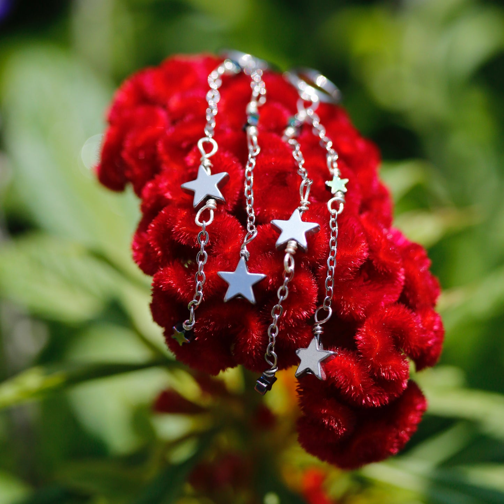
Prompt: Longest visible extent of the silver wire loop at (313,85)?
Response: 11 millimetres

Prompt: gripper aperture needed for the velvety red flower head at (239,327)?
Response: 38 millimetres

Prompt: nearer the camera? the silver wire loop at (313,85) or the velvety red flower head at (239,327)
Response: the velvety red flower head

